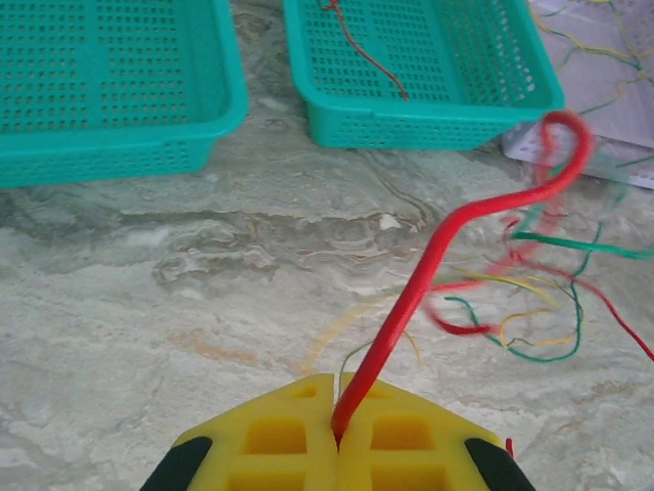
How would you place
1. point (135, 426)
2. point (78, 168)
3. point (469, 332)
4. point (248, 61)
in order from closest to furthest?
point (135, 426) → point (78, 168) → point (469, 332) → point (248, 61)

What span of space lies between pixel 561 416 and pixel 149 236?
16.09 inches

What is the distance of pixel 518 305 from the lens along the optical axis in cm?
40.4

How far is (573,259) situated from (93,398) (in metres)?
0.480

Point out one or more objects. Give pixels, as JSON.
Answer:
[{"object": "red cable", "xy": [434, 249]}]

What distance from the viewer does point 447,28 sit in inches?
20.51

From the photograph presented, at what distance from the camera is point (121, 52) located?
0.416 m

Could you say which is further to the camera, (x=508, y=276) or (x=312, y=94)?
(x=508, y=276)

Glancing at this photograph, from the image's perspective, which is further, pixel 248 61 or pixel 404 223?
pixel 248 61

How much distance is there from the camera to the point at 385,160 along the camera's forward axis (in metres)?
0.438

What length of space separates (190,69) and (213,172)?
4.98 inches

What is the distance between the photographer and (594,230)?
465 millimetres

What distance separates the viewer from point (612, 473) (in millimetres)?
357

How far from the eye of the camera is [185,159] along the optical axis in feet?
1.122

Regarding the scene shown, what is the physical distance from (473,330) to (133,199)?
339 millimetres

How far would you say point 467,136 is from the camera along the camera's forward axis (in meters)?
0.419

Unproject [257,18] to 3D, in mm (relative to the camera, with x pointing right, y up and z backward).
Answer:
(-90, 273, -479)

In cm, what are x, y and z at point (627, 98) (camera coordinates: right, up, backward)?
(42.3, 21.0, -56.6)
